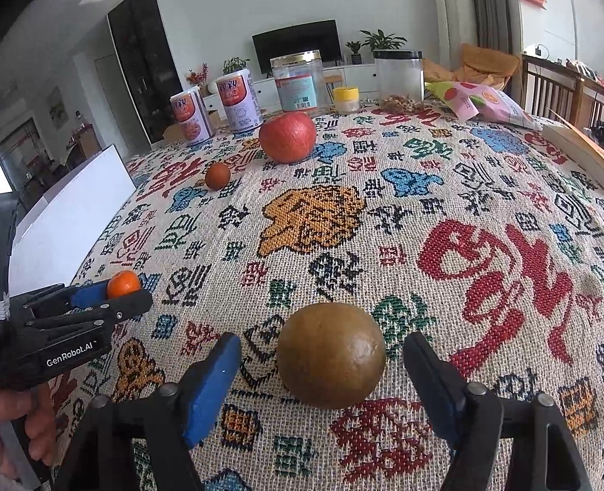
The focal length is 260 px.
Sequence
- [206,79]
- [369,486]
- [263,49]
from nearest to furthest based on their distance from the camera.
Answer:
1. [369,486]
2. [263,49]
3. [206,79]

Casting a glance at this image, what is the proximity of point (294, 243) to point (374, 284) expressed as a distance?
70mm

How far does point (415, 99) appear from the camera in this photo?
36.8 centimetres

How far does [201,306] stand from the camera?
0.171 meters

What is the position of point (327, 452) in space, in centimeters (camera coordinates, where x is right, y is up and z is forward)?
(1.0, -9.2, 9.0)

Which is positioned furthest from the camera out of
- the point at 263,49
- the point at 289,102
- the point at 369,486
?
the point at 263,49

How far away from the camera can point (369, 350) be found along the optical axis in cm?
9.3

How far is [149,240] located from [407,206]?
0.262m

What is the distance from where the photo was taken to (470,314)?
0.123 meters

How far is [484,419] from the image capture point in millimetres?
45

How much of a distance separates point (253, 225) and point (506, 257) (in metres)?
0.202

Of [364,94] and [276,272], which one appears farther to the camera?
[364,94]

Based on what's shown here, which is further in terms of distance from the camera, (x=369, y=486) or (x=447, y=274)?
(x=447, y=274)

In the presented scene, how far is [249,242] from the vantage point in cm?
20.9

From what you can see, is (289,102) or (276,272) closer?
(276,272)

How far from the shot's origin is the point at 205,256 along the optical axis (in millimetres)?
208

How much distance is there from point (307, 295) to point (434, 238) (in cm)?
9.9

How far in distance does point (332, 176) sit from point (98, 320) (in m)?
0.238

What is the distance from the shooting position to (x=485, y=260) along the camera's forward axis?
145mm

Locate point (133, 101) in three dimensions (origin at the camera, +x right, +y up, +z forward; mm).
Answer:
(-2211, 1915, 2525)

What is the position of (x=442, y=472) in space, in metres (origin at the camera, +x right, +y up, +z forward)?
(0.059, -0.097, 0.069)

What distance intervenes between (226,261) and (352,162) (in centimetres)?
16.8

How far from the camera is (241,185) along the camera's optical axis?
0.927ft
